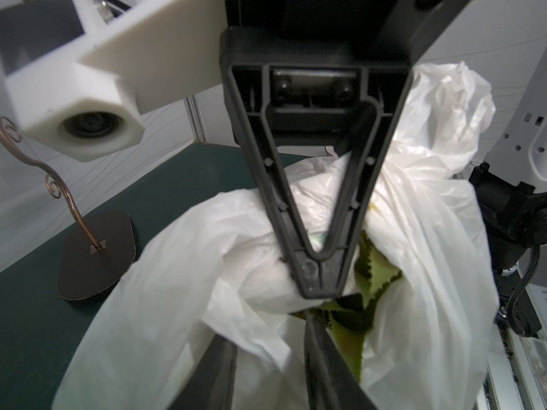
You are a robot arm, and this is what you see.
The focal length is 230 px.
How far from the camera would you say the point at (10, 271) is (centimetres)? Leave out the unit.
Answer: 41.6
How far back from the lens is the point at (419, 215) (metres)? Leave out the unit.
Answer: 0.085
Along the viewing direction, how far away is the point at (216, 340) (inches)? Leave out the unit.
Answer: 3.1
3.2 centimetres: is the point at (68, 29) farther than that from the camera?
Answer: Yes
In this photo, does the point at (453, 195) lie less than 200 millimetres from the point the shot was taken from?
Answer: Yes
